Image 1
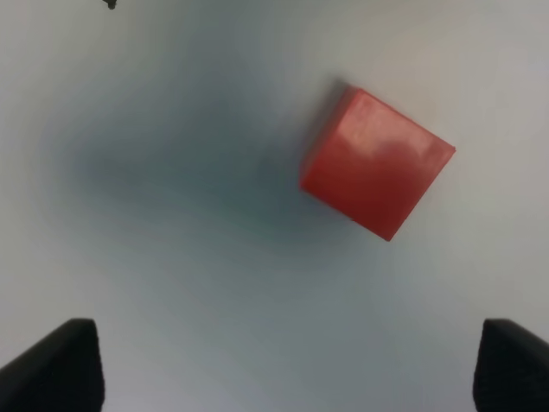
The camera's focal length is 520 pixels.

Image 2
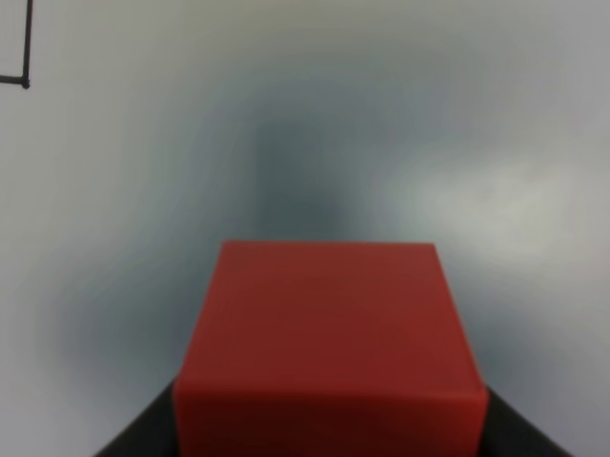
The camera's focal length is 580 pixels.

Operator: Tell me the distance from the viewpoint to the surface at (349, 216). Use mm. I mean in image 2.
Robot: approx. 181 millimetres
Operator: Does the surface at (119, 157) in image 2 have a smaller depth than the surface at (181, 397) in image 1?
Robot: yes
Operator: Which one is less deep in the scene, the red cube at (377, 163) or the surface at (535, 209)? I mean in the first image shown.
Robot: the red cube at (377, 163)
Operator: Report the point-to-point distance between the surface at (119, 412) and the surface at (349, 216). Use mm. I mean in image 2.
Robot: approx. 106 millimetres
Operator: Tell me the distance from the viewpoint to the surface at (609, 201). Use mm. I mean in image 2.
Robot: approx. 167 millimetres
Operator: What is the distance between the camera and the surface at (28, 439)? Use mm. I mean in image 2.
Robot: approx. 210 millimetres
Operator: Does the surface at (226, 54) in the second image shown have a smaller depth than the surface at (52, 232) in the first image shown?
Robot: yes
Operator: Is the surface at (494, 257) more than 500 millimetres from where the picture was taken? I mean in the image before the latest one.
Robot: no
